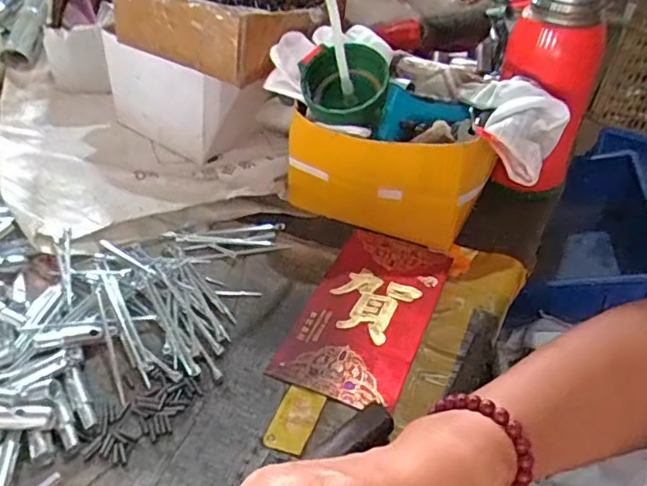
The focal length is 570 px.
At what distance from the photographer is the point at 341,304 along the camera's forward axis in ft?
1.395

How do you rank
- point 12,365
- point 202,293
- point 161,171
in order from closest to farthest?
point 12,365 < point 202,293 < point 161,171

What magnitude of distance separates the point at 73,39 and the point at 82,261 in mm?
245

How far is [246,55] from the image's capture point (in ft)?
1.502

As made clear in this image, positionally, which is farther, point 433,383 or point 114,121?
point 114,121

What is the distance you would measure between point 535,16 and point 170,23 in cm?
29.6

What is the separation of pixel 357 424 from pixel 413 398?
0.151 ft

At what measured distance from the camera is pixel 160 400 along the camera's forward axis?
35.9cm

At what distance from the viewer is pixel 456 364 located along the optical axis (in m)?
0.393

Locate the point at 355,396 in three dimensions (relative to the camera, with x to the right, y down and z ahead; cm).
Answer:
(2.1, 9.8, 36.7)

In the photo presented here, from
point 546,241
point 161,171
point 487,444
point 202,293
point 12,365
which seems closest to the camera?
point 487,444

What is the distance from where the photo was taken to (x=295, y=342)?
0.400 meters

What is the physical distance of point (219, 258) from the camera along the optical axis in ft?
1.503

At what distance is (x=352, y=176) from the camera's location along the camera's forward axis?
46.0cm

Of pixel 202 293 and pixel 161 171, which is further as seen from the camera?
pixel 161 171

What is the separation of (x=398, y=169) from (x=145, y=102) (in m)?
0.264

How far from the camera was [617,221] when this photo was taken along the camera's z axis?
128.0 centimetres

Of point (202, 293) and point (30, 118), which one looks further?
point (30, 118)

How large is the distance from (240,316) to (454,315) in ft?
0.518

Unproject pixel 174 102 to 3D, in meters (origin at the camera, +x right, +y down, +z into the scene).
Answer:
(-0.136, -0.129, 0.531)

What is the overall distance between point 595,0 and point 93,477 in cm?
49.4

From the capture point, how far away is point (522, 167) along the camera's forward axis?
44.4 centimetres

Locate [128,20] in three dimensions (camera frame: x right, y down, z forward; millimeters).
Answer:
(-167, -191, 500)
